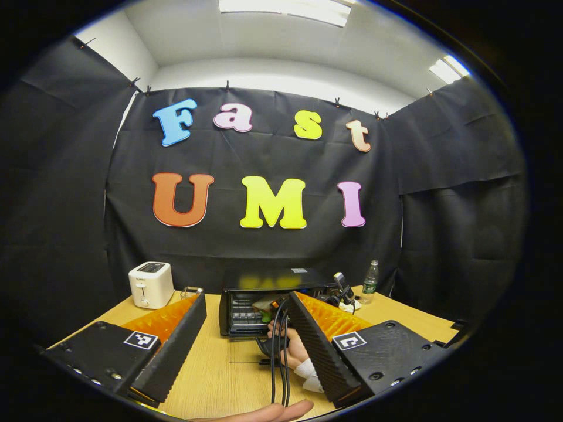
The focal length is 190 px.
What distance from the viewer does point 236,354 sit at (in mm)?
320

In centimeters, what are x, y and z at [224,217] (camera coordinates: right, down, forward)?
(-26.0, 3.2, 82.6)

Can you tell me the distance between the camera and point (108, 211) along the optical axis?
0.599 metres

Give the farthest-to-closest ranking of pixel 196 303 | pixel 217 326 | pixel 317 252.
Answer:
pixel 317 252 → pixel 217 326 → pixel 196 303

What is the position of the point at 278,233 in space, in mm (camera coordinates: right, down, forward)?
(-14, 122, 891)

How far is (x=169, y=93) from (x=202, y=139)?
46.5cm

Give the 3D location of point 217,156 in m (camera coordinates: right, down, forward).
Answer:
(-0.303, -0.306, 0.845)

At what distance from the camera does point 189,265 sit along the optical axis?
73.9 centimetres

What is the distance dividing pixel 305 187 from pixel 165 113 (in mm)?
908

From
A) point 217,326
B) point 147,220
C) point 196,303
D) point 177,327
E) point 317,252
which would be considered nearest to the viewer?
point 177,327

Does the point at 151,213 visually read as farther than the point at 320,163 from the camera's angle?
No

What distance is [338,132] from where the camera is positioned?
1051 millimetres

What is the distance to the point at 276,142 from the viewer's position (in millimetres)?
948

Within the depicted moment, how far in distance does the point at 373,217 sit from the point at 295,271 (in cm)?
71.3

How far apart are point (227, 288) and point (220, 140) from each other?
2.557 ft

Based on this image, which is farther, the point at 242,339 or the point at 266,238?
the point at 266,238

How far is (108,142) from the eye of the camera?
53.6 centimetres

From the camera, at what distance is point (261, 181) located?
2.977ft

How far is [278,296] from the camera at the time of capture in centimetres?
42.7

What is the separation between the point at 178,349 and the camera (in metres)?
0.062

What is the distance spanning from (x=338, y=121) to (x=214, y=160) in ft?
2.730

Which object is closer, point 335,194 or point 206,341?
point 206,341

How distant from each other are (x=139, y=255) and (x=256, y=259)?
570mm
